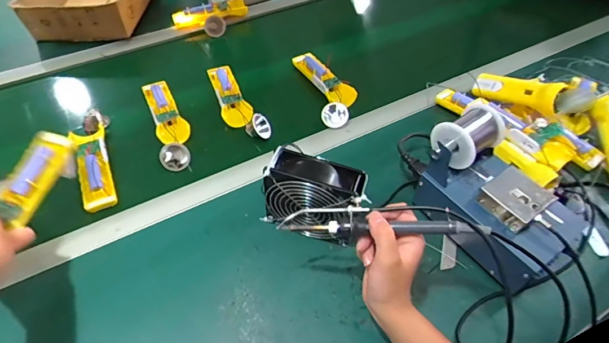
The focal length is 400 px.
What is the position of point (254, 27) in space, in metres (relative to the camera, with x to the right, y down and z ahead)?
(-0.121, -0.344, 0.953)

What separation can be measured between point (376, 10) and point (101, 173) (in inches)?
51.03

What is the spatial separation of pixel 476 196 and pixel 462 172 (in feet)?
0.13

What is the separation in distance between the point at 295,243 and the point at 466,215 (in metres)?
0.22

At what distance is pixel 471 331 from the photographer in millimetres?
474

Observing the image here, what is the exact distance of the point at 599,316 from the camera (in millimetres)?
462

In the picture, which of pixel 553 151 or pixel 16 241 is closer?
pixel 16 241

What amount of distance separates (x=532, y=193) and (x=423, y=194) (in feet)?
0.43

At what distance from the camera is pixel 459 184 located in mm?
517

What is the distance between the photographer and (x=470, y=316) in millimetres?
476

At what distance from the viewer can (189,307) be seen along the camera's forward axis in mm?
490

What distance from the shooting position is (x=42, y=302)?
1.592 feet

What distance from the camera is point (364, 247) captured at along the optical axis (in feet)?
1.39

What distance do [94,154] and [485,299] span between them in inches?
23.31

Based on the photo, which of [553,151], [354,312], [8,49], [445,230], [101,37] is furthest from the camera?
[8,49]

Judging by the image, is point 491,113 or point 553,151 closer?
point 491,113

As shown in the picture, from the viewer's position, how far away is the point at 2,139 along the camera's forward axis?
28.78 inches

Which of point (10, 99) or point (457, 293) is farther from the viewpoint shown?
point (10, 99)

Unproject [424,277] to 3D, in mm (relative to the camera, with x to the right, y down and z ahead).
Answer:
(154, 135, 509)

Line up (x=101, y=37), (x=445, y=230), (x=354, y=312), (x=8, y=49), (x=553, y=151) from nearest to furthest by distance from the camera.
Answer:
(x=445, y=230), (x=354, y=312), (x=553, y=151), (x=101, y=37), (x=8, y=49)

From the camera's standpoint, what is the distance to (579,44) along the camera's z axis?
0.71 meters

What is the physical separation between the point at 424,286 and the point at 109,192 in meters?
0.46

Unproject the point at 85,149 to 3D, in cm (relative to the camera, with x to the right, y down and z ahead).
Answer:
(-33.7, -3.3, 61.3)
